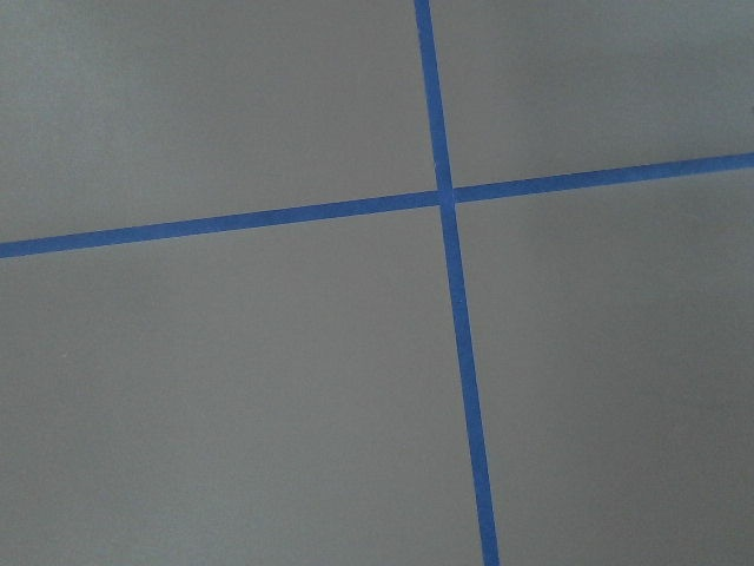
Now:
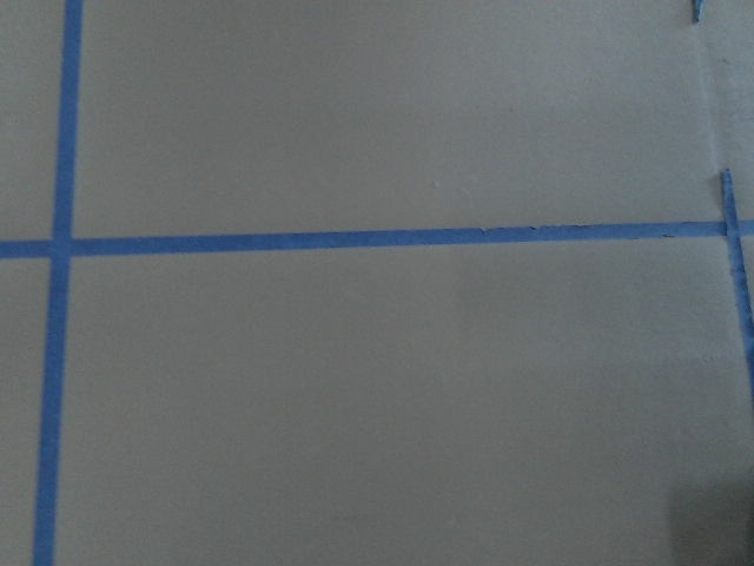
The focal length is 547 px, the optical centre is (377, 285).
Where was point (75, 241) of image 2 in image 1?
[456, 189]
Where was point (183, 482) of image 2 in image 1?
[565, 379]
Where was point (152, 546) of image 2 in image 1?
[547, 429]
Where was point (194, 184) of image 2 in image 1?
[546, 131]
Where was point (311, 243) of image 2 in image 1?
[651, 174]
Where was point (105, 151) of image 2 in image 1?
[469, 111]
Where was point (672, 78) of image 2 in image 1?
out of view
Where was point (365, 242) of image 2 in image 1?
[699, 168]
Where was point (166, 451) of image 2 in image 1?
[549, 355]
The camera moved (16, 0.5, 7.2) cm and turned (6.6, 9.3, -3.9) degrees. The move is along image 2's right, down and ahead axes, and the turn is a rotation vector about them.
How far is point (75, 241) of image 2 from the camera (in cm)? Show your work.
In image 1: (456, 189)
Lens distortion: small
Without the rotation = (456, 189) rotated by (-6.6, -9.3, 3.9) degrees = (370, 256)
Disparity in x = 370 - 75 = 295 px
Pixels from centre = 370 - 377 = -7 px
Depth = (focal length * move right - pixels from centre * move ahead) / disparity = (547 * 16 - (-7) * 7.2) / 295 = (8752 - (-50.4)) / 295 = 8802.4 / 295 = 29.8 cm
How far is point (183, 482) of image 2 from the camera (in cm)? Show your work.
In image 1: (565, 379)
Lens distortion: small
Without the rotation = (565, 379) rotated by (-6.6, -9.3, 3.9) degrees = (465, 450)
Disparity in x = 465 - 183 = 282 px
Pixels from centre = 465 - 377 = 88 px
Depth = (focal length * move right - pixels from centre * move ahead) / disparity = (547 * 16 - 88 * 7.2) / 282 = (8752 - 633.6) / 282 = 8118.4 / 282 = 28.8 cm
